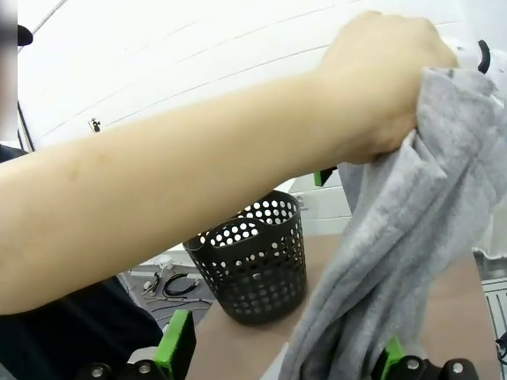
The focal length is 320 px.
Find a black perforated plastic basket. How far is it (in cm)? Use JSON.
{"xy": [249, 259], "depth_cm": 51.9}
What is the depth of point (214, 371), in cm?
52.4
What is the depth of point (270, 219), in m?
0.72
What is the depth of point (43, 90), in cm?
222.9
